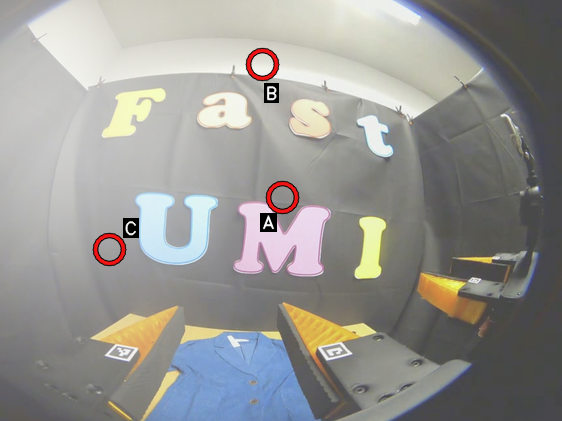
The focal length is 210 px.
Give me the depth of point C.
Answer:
64.4 centimetres
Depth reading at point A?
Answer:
80.6 centimetres
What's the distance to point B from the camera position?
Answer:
87.1 centimetres
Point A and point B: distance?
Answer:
83.8 centimetres
